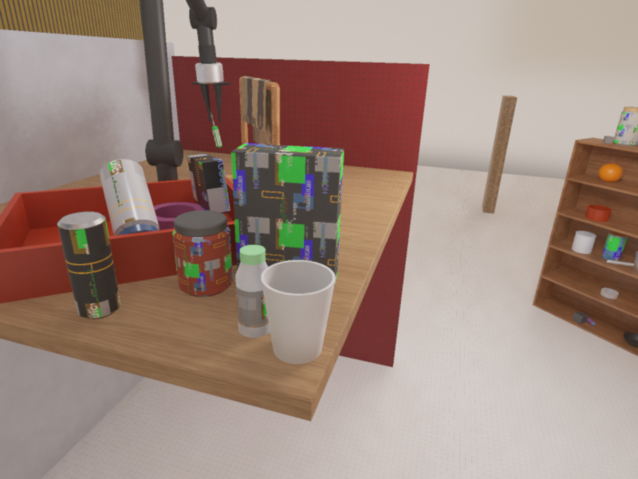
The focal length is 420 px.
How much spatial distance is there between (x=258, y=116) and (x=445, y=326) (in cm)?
136.5

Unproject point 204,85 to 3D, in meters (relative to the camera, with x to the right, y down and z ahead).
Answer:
(-0.349, -0.468, 1.292)

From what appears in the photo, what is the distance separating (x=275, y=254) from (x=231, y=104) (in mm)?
990

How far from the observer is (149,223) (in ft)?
2.16

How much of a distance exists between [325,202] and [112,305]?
12.49 inches

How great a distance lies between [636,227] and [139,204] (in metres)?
1.96

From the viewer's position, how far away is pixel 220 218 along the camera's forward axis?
609mm

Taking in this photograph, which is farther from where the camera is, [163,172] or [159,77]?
[163,172]

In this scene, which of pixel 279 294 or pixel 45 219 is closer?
pixel 279 294

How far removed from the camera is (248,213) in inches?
24.15

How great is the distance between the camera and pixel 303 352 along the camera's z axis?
481 mm

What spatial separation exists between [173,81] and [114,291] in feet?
3.76

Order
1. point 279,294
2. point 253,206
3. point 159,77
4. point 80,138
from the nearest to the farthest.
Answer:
point 279,294, point 253,206, point 159,77, point 80,138

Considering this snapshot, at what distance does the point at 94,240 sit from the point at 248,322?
21.4 cm

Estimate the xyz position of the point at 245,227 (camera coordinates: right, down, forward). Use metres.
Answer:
(-0.108, -0.017, 0.623)

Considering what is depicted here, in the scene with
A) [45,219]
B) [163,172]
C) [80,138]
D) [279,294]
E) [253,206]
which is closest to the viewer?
[279,294]

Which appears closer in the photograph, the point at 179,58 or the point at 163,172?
the point at 163,172

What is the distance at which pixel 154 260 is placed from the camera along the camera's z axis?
0.66m

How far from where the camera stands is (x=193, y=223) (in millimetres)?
585

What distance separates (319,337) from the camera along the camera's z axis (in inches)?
19.03

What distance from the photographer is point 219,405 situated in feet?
4.77

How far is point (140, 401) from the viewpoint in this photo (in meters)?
1.46

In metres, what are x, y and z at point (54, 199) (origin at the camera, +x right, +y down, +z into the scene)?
(-0.514, -0.078, 0.824)
